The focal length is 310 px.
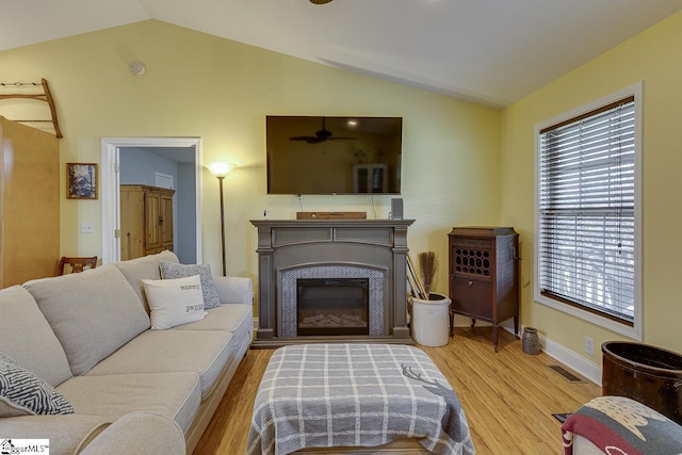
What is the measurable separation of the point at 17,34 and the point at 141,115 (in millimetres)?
1295

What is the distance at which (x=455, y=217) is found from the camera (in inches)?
138

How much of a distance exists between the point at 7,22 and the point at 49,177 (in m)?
1.43

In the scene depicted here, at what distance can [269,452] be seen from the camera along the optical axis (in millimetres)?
1313

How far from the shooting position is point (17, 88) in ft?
10.7

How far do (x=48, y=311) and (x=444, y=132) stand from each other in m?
3.53

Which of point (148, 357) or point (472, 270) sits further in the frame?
point (472, 270)

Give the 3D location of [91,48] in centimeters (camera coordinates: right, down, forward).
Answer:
(-262, -188, 328)

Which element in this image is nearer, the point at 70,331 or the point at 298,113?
the point at 70,331

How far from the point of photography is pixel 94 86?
329 centimetres

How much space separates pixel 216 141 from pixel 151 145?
0.69 metres

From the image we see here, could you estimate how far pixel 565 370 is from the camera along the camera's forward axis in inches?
99.5

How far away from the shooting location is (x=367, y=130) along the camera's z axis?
3232 millimetres

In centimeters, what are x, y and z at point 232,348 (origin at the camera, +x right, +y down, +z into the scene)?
(-74, 83, 213)

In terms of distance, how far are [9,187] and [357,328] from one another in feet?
11.3

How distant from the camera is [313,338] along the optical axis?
120 inches

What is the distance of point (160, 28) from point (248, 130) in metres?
1.40

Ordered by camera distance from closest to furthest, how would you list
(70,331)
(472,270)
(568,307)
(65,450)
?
1. (65,450)
2. (70,331)
3. (568,307)
4. (472,270)

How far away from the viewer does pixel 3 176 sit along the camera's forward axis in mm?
2734

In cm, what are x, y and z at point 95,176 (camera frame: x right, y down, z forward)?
(-260, -54, 332)

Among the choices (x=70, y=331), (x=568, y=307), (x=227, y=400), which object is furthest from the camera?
(x=568, y=307)

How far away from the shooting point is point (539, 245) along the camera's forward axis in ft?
9.69

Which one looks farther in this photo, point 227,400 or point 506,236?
point 506,236
